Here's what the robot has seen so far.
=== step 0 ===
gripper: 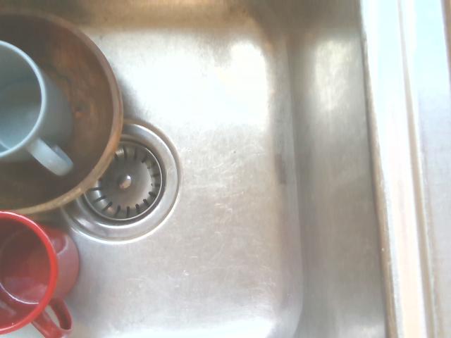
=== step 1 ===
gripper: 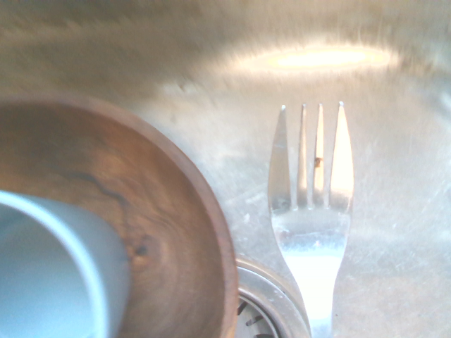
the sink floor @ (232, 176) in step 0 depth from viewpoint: 397 mm
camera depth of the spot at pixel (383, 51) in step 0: 224 mm
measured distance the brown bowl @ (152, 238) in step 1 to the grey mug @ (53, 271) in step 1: 50 mm
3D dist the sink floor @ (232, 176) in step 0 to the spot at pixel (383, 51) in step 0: 201 mm
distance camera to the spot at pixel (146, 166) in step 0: 398 mm
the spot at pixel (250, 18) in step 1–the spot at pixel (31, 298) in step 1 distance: 177 mm
